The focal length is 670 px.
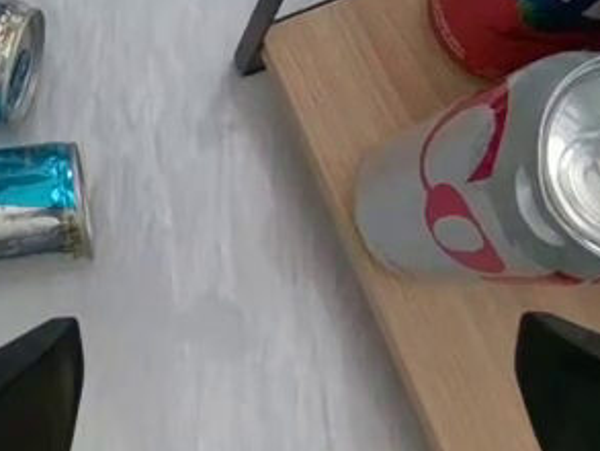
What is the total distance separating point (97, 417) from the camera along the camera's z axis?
0.29 m

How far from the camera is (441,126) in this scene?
8.36 inches

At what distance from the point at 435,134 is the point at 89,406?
7.67 inches

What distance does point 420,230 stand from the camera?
0.738ft

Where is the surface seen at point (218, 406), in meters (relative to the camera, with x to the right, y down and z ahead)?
(-0.039, 0.086, 0.308)

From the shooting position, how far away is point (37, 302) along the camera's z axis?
0.29 meters

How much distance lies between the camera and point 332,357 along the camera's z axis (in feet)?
1.06

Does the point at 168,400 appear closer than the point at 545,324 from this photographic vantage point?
No

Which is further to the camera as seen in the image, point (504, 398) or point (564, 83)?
point (504, 398)

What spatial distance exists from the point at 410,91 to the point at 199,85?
10.0 cm

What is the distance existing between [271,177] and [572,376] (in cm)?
23.9

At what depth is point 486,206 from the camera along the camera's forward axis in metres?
0.18

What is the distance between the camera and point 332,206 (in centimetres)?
28.9

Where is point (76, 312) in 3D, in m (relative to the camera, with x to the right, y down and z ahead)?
(-0.103, 0.040, 0.296)

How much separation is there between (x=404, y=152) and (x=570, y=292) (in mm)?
125

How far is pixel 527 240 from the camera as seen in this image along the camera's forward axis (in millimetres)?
179

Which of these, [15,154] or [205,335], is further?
[205,335]

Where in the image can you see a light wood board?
[504,394]
